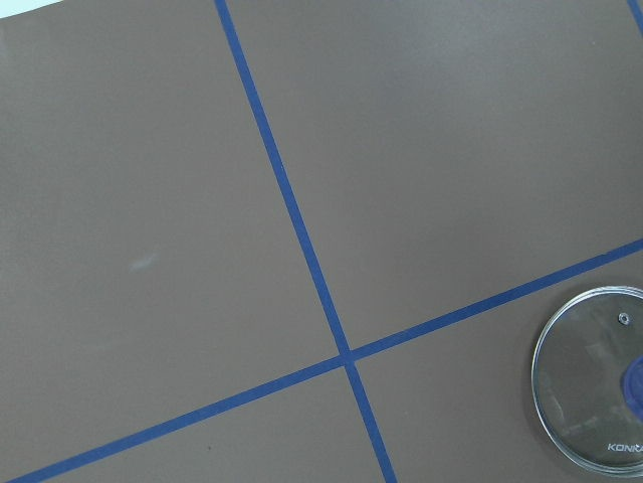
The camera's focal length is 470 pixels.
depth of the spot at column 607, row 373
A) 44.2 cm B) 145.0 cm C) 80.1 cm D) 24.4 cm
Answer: A
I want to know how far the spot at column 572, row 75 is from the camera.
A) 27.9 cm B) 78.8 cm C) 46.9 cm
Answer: C
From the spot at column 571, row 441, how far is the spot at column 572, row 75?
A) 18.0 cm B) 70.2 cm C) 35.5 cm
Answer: C
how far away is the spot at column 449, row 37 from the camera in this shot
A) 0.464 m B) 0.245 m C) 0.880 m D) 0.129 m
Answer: A
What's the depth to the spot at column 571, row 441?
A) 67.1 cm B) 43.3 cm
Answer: B
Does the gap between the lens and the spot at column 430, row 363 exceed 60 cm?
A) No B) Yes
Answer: A
